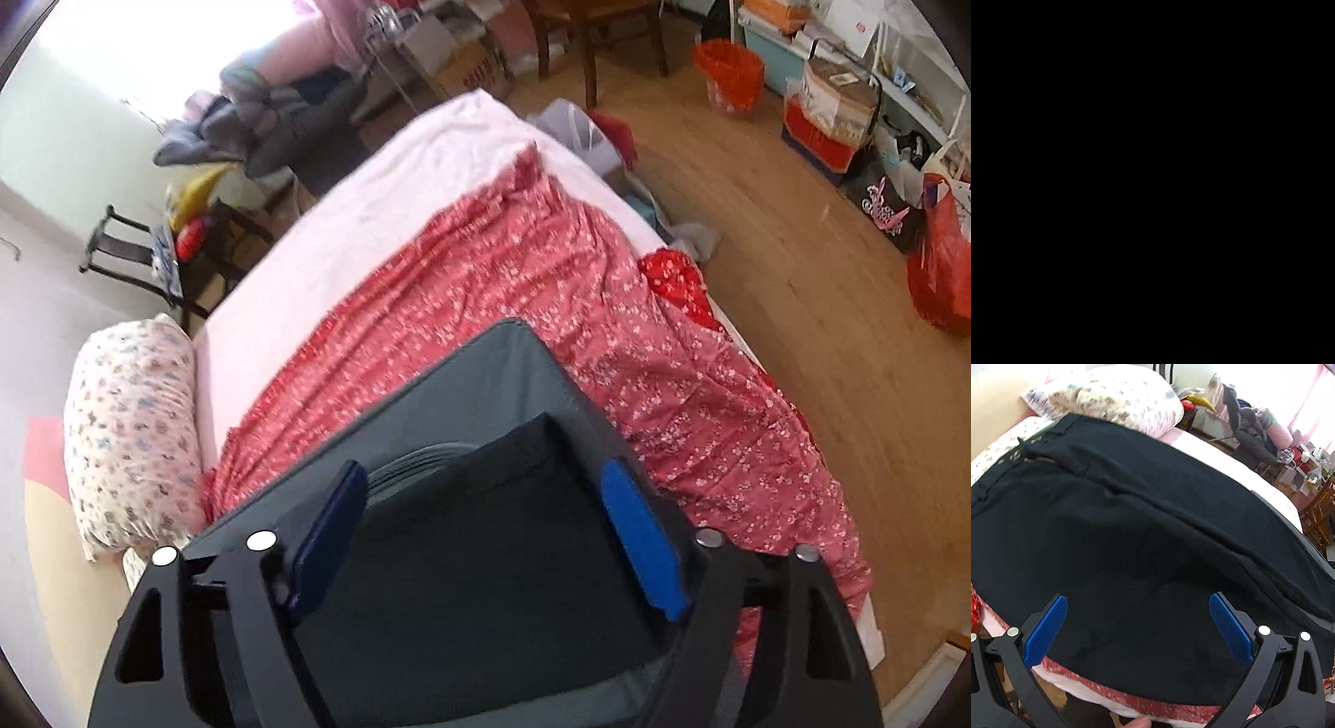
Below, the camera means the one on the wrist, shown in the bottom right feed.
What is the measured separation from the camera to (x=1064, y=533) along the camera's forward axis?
168 mm

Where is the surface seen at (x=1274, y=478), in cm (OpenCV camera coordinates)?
(142.6, -78.5, 151.5)

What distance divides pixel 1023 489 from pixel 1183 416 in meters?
1.75

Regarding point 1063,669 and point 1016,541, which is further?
point 1016,541

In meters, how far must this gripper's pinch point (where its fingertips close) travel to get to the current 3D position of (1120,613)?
0.05

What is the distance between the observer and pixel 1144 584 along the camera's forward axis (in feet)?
0.57

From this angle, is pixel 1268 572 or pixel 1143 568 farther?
pixel 1268 572

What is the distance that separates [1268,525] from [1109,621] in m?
0.27

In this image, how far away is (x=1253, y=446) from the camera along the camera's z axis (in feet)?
3.57

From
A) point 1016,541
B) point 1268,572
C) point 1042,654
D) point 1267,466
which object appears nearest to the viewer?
point 1042,654

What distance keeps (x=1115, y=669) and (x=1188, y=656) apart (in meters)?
0.08

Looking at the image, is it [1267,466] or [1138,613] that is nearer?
[1138,613]

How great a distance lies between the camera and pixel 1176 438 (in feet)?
2.91

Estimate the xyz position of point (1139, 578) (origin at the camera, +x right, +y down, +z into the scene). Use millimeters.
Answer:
(-14, 34, 174)

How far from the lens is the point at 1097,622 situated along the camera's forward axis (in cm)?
14.8

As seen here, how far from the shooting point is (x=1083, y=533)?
0.17 metres

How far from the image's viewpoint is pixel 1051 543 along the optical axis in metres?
0.16

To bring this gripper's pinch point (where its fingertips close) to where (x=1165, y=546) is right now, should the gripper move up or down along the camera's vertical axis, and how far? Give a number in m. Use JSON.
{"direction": "up", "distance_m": 0.036}

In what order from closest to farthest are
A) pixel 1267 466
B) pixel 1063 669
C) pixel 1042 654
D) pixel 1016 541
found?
pixel 1042 654 < pixel 1063 669 < pixel 1016 541 < pixel 1267 466

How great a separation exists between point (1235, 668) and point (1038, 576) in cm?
25.3

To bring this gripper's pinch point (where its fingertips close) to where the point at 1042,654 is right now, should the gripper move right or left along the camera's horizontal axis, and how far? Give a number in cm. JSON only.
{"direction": "left", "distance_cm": 4.5}

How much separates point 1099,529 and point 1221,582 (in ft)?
0.48

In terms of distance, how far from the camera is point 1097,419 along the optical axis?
0.974 feet

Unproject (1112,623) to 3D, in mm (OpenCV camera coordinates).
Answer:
(-38, 75, 152)

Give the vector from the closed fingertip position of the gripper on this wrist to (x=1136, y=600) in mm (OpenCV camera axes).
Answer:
(-5, 19, 37)

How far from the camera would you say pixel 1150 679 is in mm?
133

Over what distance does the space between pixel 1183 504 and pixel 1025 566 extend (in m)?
0.21
